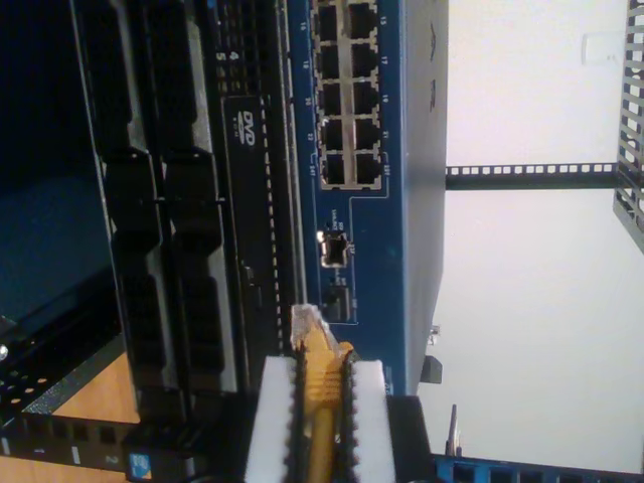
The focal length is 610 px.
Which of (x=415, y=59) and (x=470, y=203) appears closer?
(x=415, y=59)

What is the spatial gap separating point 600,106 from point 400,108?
235.3cm

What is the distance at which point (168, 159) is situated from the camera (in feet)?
0.837

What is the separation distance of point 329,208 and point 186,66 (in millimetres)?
80

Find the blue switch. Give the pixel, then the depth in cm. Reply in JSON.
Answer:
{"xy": [397, 201], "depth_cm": 25.0}

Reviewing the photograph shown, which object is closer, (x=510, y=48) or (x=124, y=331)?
(x=124, y=331)

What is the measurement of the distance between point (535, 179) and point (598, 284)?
1944 mm

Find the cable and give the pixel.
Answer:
[320,387]

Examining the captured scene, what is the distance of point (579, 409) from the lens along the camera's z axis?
9.122 feet

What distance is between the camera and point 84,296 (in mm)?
444

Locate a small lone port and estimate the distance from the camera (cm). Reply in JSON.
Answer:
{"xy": [335, 249], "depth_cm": 26.2}

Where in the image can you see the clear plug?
[305, 324]

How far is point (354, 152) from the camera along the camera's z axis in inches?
9.78

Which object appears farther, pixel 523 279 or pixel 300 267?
pixel 523 279

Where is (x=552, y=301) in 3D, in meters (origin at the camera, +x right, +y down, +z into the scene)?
(0.978, 0.272, 2.700)

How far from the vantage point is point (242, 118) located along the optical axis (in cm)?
24.4

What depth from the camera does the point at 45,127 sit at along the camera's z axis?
15.46 inches

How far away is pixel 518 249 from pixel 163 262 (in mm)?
2581

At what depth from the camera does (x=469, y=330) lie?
2841mm

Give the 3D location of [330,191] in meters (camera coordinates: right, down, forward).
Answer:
(0.000, -0.020, 0.255)

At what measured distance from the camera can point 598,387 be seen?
8.969 ft
